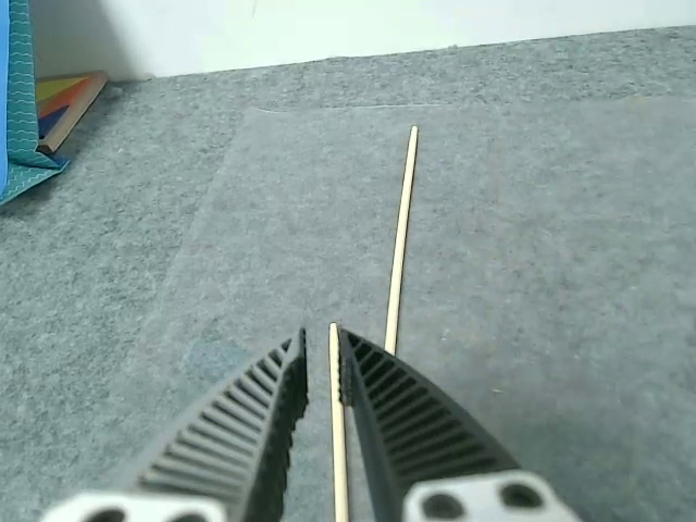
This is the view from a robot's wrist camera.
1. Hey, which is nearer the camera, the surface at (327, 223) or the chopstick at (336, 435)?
The chopstick at (336, 435).
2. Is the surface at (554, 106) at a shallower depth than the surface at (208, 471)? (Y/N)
N.
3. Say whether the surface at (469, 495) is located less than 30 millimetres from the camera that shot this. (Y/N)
N.
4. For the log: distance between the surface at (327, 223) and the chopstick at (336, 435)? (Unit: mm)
Approx. 140 millimetres.
